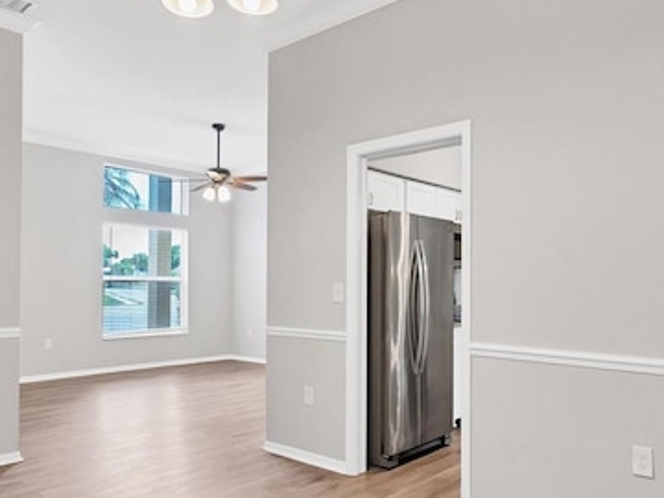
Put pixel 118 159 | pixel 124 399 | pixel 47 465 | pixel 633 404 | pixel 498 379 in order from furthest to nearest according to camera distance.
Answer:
pixel 118 159
pixel 124 399
pixel 47 465
pixel 498 379
pixel 633 404

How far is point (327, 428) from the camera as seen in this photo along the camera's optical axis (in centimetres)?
372

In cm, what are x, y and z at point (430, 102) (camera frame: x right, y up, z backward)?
(57, 85, -331)

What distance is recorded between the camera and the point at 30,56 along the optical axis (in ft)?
15.2

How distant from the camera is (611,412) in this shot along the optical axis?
2535mm

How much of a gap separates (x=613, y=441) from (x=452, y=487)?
1.13 meters

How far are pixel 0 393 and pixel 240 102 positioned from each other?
3406mm

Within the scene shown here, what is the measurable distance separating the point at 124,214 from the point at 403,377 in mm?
5575

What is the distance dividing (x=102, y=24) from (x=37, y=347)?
4586 millimetres

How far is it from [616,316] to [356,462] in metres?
1.87

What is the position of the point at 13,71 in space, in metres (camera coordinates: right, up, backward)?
(-2.20, 1.22, -3.95)

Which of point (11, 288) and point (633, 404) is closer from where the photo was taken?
point (633, 404)

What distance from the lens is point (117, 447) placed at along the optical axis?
4101mm

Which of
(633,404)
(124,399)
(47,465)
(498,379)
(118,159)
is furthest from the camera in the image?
(118,159)

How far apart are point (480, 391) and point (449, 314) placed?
141cm

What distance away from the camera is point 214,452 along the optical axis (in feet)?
13.0

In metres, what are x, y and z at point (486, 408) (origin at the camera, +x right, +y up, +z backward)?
(0.83, -0.86, -2.96)

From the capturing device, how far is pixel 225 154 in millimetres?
8146

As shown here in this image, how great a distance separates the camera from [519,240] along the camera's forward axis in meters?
2.91

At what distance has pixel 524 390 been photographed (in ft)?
9.28

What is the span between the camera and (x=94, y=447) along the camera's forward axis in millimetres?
4097

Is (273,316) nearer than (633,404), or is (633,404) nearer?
(633,404)

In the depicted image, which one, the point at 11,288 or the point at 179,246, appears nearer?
the point at 11,288
